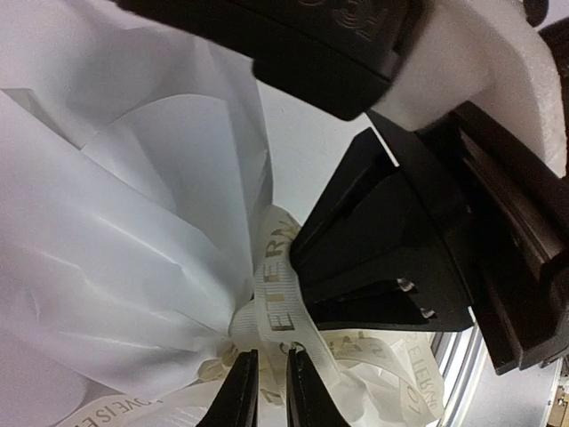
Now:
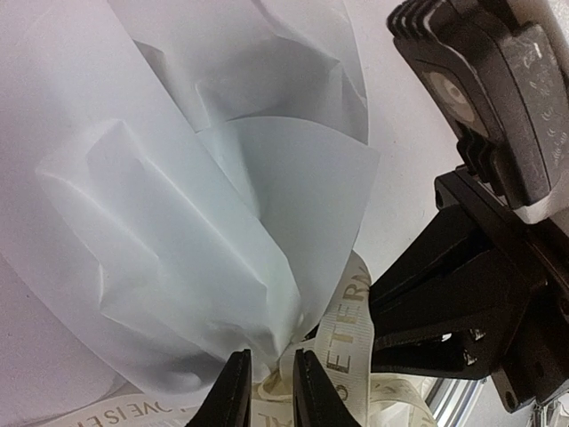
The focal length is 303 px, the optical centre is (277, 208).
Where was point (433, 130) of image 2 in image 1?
hidden
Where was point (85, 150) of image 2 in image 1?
out of view
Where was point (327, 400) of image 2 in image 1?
on the gripper
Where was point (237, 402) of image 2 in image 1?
on the gripper
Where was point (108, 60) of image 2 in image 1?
out of view
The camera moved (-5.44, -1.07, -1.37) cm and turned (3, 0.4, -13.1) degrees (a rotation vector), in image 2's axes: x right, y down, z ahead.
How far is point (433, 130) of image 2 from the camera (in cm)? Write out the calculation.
In image 1: hidden, so can't triangulate
Estimated depth: about 30.8 cm
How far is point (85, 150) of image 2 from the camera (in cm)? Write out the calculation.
In image 1: out of view, so can't triangulate
Estimated depth: about 6.8 cm
